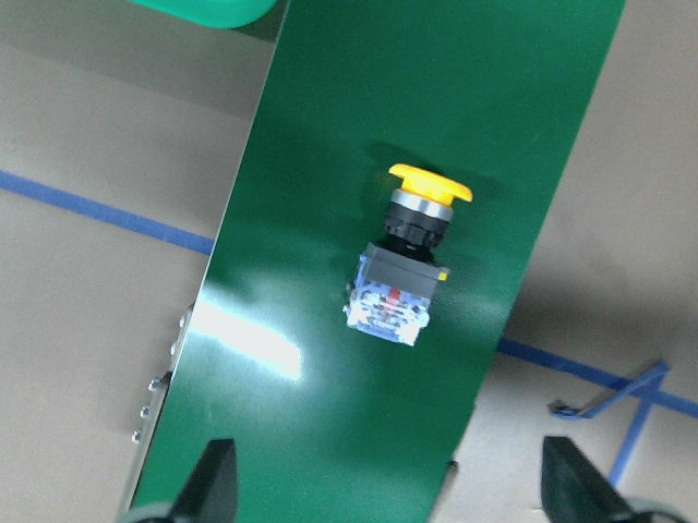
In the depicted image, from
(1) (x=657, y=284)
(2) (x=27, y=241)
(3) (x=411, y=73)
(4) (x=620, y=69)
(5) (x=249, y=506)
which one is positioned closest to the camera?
(3) (x=411, y=73)

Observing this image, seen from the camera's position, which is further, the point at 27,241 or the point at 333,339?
the point at 27,241

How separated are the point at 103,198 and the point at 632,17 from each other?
0.354 meters

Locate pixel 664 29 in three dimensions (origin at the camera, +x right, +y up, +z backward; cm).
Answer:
(20.4, 15.2, -32.9)

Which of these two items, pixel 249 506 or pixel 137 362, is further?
pixel 137 362

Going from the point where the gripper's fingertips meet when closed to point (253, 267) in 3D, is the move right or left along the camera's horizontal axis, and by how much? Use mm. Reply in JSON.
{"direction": "left", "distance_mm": 60}

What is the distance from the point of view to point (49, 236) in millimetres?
305

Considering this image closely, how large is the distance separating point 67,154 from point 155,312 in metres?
0.108

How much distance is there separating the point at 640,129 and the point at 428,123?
0.184 meters

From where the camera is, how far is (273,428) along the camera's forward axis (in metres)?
0.254

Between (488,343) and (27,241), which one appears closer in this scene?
(488,343)

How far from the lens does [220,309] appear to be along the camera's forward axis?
243mm

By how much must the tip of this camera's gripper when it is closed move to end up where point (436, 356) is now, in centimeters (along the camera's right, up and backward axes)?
(3.0, 1.0, -9.6)

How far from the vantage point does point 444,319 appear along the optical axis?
10.01 inches

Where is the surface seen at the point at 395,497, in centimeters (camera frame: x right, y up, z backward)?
(2.2, -12.4, -26.4)

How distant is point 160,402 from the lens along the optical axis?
0.251 m

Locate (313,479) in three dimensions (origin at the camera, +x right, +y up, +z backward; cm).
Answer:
(-2.1, -11.3, -26.0)

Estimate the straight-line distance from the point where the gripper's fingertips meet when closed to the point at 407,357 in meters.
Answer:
0.096

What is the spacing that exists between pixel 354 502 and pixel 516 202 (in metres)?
0.176

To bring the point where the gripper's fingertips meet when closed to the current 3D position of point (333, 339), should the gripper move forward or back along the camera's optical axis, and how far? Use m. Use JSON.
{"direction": "forward", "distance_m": 0.089}

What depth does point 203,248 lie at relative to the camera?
1.031 ft

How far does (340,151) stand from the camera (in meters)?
0.240

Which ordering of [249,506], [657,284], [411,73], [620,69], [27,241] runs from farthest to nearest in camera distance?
[657,284] → [620,69] → [27,241] → [249,506] → [411,73]

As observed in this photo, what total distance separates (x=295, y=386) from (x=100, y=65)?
218 mm

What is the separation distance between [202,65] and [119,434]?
0.781 ft

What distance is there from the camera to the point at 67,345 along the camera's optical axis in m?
0.314

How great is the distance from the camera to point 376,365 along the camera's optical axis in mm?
254
